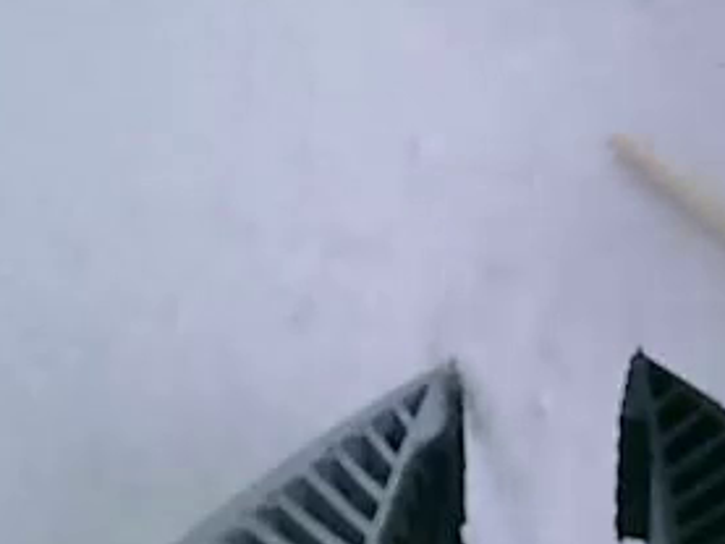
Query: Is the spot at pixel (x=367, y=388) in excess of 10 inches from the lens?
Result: No.
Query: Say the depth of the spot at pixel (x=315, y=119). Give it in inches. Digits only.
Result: 9.4
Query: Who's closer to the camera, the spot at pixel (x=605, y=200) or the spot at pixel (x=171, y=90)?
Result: spot at pixel (x=605, y=200)
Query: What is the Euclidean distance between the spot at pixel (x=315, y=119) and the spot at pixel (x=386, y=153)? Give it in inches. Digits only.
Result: 0.7
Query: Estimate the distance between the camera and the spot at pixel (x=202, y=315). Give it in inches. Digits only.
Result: 9.2
